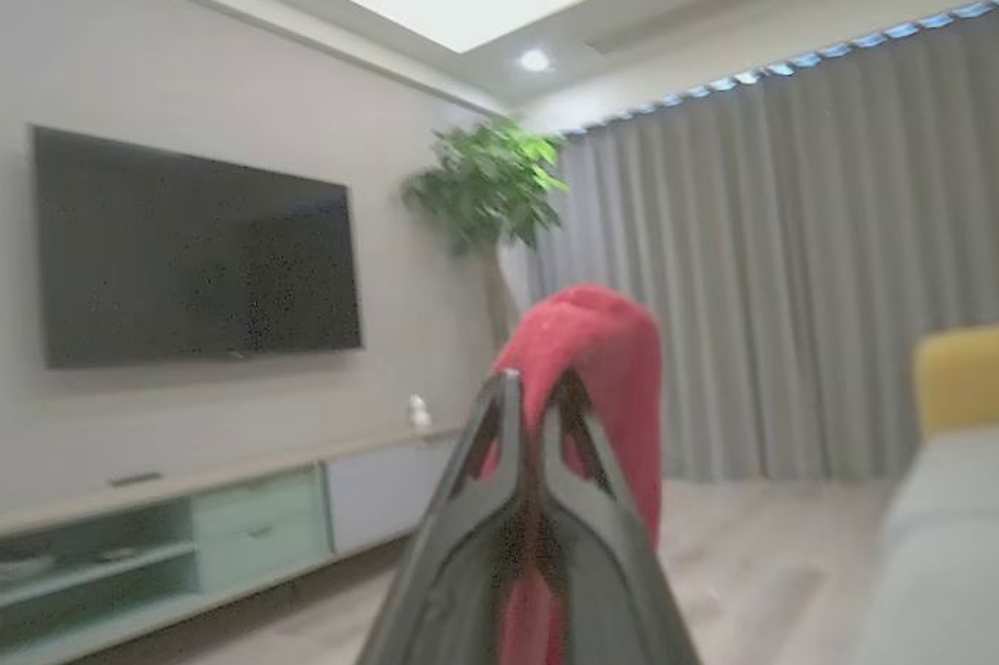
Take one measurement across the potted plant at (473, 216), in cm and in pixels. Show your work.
Actual span: about 70.3 cm
Edges: (404, 186), (535, 244)
Span in the image = sqrt((535 - 404)^2 + (244 - 186)^2) = 143 px
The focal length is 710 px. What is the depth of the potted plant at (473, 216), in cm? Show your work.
Distance from the camera = focal length * actual span / span in the image = 710 * 70.3 / 143 = 349.0 cm
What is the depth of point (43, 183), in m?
2.038
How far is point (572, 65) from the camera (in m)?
3.965
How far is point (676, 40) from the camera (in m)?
3.751
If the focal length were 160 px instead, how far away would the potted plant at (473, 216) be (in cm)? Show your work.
Distance from the camera = focal length * actual span / span in the image = 160 * 70.3 / 143 = 78.7 cm
